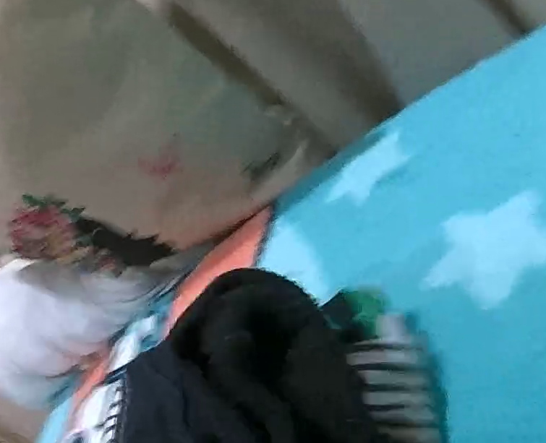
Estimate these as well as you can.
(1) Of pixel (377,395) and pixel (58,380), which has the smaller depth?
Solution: pixel (377,395)
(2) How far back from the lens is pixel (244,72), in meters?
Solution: 0.301
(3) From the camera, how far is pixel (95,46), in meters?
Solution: 0.242
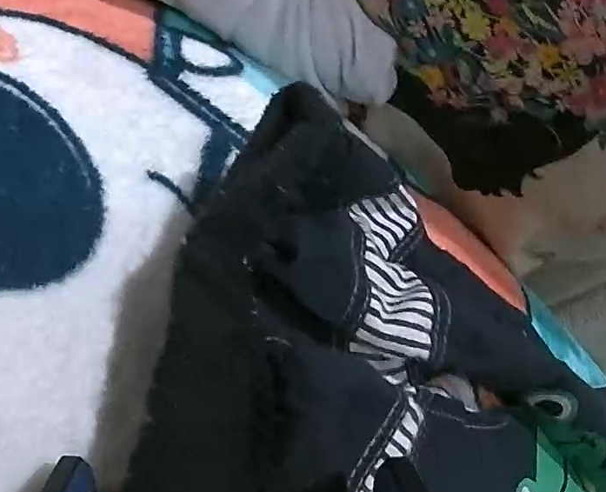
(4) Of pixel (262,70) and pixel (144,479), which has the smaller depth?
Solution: pixel (144,479)
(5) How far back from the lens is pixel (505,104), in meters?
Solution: 0.260
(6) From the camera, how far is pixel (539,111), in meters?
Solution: 0.254
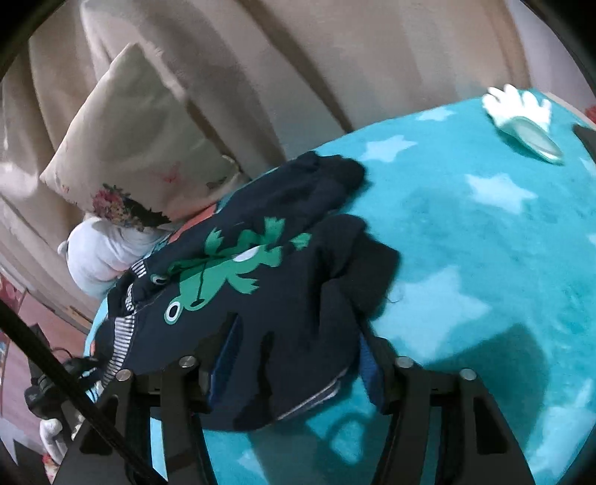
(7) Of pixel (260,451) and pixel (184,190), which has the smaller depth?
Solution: pixel (260,451)
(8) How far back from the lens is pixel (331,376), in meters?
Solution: 0.094
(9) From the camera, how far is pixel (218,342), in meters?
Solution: 0.089
